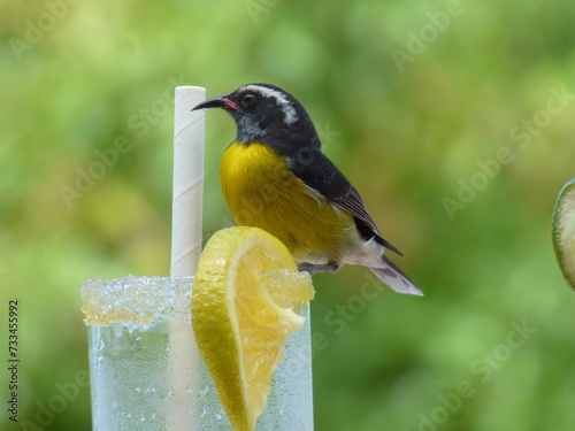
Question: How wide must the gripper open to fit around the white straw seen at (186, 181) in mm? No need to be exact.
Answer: 8

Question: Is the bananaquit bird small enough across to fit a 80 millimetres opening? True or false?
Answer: True

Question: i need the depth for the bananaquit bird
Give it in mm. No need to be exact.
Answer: 482

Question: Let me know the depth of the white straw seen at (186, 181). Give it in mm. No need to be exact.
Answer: 362

